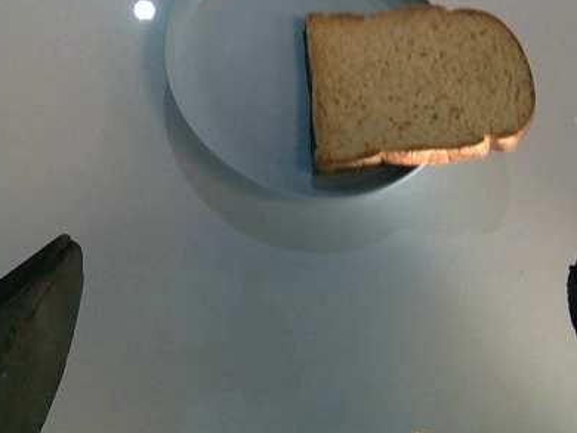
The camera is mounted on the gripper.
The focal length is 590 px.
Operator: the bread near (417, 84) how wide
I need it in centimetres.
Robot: 14.2cm
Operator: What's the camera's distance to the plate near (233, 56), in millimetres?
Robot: 400mm
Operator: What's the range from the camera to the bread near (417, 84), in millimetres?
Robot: 379mm
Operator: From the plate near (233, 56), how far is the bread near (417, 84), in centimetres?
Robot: 12.3cm
